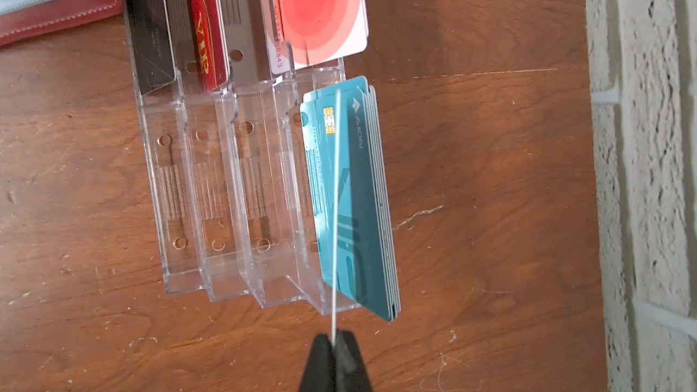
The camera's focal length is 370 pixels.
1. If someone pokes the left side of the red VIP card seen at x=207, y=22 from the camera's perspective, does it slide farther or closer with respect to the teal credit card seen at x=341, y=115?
closer
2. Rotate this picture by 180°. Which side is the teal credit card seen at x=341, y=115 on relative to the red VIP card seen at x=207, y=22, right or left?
left
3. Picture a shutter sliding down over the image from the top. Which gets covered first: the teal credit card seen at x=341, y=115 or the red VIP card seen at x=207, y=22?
the red VIP card
